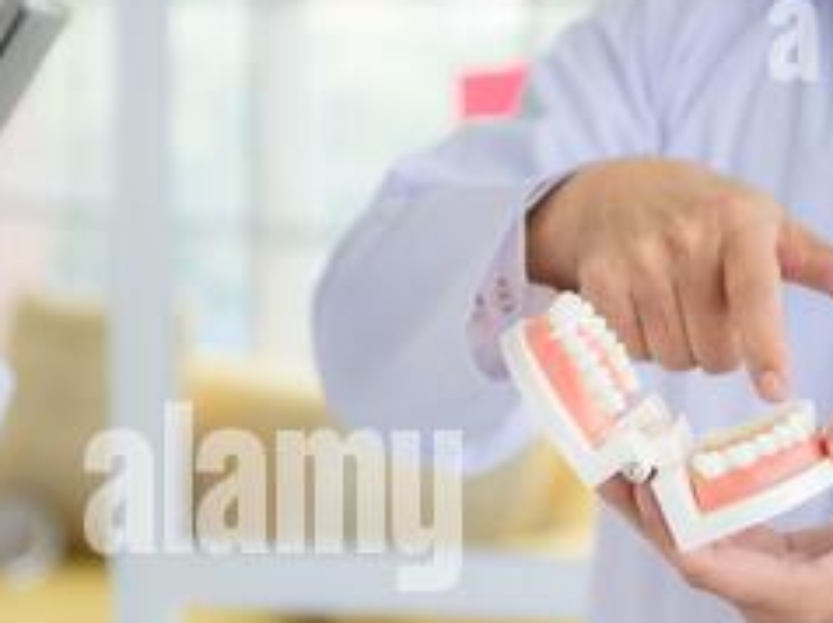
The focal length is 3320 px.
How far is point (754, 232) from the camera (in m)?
1.425
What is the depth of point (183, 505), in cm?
211.0
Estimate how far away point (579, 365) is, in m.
1.417
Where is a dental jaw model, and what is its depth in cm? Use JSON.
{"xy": [659, 439], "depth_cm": 141.4}
